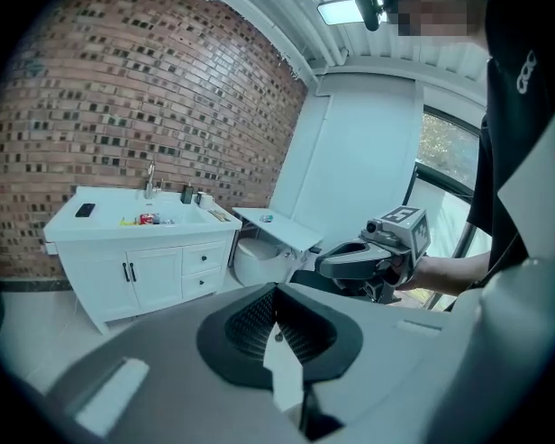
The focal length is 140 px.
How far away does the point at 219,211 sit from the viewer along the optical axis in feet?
3.139

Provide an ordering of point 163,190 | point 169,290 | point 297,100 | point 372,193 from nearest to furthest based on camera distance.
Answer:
1. point 169,290
2. point 163,190
3. point 372,193
4. point 297,100

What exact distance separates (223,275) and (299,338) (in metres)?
1.086

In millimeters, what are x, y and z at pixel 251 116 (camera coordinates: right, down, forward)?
(-234, -970, 1048)

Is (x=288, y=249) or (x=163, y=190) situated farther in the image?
(x=288, y=249)

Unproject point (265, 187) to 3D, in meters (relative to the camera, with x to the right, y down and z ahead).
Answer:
(-0.149, -0.423, 1.634)

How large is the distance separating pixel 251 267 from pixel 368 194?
1309 millimetres

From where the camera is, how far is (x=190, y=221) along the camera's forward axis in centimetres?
78.0

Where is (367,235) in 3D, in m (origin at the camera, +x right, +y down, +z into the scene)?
(0.155, 0.024, 0.210)

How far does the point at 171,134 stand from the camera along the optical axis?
67.7cm

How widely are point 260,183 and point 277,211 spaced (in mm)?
425

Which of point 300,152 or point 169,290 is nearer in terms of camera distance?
point 169,290

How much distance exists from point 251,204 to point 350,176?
3.708ft

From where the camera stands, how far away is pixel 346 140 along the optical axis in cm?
119.8

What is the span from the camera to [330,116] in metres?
1.250

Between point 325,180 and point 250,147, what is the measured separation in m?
0.842

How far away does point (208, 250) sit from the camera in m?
0.797

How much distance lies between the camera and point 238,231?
146.8 cm

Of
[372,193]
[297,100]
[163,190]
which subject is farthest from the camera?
[297,100]

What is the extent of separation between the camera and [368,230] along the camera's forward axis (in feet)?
0.690

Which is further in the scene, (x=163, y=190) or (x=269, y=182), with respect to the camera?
(x=269, y=182)

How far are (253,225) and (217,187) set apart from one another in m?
0.654

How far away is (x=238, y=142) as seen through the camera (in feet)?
3.581
